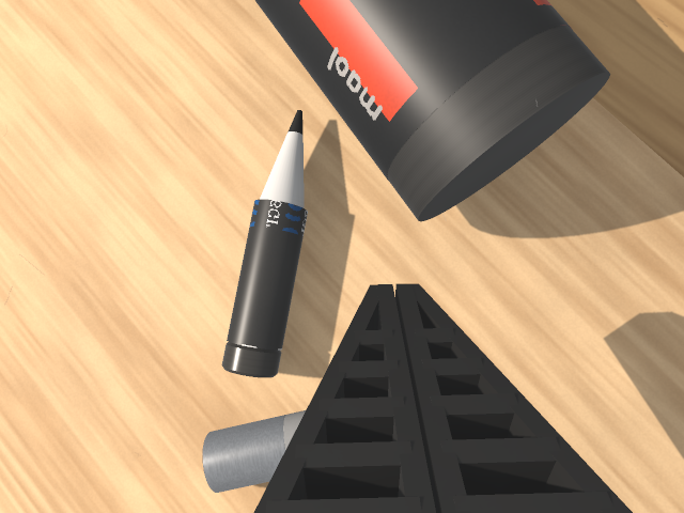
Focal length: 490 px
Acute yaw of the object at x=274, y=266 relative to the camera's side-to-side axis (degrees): 80
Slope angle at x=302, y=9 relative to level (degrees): 55
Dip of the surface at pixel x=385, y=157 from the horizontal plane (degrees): 76
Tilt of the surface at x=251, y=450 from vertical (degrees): 74
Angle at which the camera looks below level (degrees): 81
